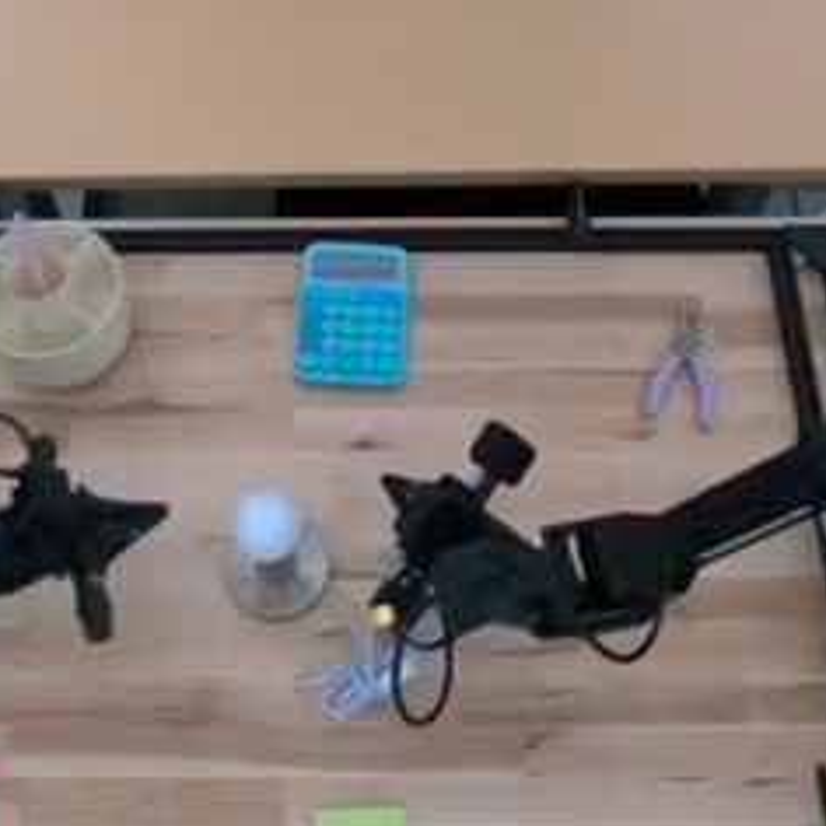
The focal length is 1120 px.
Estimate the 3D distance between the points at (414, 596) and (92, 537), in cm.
26.8
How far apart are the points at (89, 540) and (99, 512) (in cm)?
3.2
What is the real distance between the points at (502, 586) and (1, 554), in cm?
39.6
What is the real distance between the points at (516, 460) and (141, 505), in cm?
31.9
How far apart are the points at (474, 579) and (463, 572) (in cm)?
1.0
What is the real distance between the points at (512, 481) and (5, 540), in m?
0.412
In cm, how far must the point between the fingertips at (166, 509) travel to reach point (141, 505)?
2.3
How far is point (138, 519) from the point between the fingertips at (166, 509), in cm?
3.1
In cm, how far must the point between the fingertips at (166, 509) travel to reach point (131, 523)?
3.8
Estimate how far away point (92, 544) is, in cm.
91.1
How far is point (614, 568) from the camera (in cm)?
80.2
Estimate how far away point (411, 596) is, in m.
0.901
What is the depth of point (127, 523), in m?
0.939
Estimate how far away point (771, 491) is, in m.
0.717
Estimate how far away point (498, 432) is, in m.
0.893
